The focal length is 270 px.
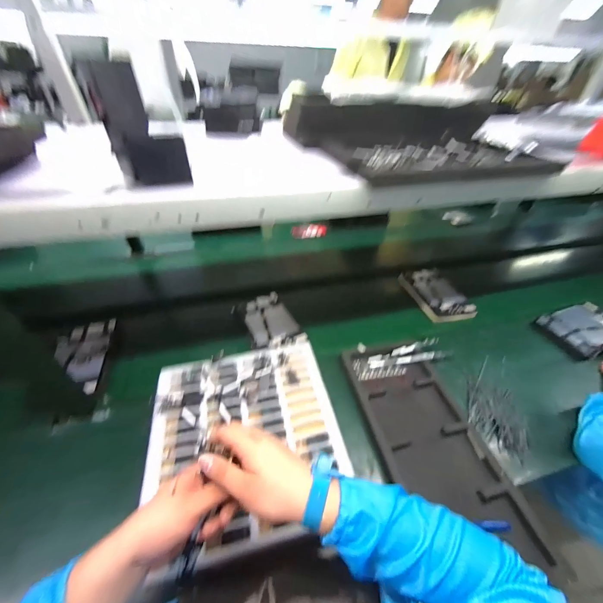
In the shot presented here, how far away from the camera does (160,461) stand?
1.554 ft

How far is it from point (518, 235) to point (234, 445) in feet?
7.16

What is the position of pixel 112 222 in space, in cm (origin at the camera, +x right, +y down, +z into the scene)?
(-27.2, -11.3, 38.2)

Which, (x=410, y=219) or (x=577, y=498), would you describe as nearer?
(x=577, y=498)

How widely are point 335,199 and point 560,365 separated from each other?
33.54 inches

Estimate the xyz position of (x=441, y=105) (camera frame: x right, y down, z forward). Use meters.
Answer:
(0.327, -0.457, 0.618)

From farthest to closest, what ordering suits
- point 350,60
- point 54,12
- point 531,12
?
point 350,60
point 531,12
point 54,12

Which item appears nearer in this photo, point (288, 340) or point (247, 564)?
point (247, 564)

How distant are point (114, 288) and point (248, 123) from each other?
34.00 inches

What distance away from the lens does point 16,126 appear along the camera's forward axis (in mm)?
519

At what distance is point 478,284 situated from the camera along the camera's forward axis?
190.0cm

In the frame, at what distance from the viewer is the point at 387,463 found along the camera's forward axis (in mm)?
531

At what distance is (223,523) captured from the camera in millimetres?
295

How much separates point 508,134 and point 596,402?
0.97m

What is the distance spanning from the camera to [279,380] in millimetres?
583

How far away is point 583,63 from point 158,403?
6.664 ft

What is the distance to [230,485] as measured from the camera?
0.29 m

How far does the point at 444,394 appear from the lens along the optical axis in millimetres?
654

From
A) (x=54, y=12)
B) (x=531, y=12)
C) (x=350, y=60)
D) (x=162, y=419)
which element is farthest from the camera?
(x=350, y=60)

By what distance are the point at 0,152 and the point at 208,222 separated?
1.363ft

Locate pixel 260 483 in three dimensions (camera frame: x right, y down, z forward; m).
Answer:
(-0.045, 0.202, 0.294)

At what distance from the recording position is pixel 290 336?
774 millimetres
